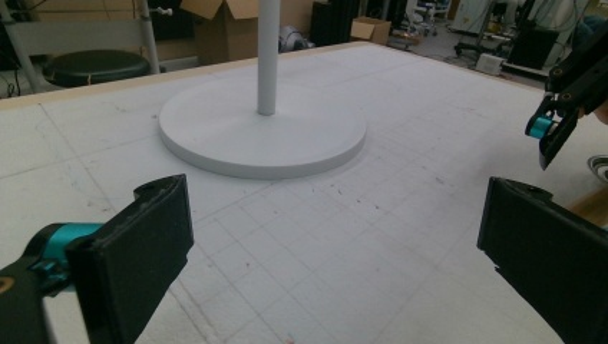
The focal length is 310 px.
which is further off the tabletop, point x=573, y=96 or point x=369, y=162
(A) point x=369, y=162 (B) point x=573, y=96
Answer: B
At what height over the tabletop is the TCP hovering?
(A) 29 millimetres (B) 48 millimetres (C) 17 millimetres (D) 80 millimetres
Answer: D
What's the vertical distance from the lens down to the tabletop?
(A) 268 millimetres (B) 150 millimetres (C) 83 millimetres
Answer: B
